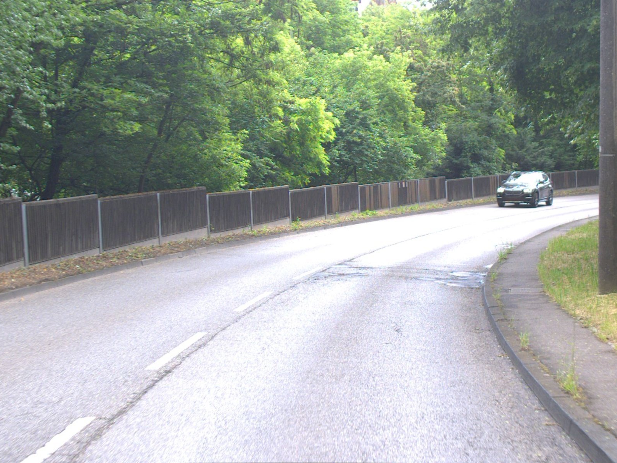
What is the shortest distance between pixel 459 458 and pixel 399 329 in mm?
7678

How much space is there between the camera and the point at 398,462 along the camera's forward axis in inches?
312

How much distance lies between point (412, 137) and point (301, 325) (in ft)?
147

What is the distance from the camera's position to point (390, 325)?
16376mm

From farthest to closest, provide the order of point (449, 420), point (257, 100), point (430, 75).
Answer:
point (430, 75)
point (257, 100)
point (449, 420)

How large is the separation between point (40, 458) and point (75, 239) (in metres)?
14.8

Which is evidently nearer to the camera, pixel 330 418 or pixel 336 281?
pixel 330 418

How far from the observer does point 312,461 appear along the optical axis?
791cm

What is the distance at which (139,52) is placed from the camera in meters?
29.8

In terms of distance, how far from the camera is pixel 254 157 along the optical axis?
42.5m

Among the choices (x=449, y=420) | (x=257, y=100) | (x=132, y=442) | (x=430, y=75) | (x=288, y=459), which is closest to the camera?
(x=288, y=459)

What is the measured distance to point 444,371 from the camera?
12.3 metres

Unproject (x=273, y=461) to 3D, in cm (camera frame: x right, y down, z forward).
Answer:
(-21, 136, 786)

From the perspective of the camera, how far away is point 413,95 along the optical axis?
55804 millimetres

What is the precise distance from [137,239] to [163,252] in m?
0.84

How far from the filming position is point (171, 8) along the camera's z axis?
104ft

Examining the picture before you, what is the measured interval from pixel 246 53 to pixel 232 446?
28223 millimetres

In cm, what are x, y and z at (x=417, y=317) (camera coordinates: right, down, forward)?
(143, 112, 1743)

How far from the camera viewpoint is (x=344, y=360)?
12.9 meters

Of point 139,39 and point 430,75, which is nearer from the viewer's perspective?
point 139,39

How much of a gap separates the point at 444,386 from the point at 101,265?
1265 centimetres

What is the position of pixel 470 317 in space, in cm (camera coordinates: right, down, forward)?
(217, 115, 1770)

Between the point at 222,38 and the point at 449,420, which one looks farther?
the point at 222,38
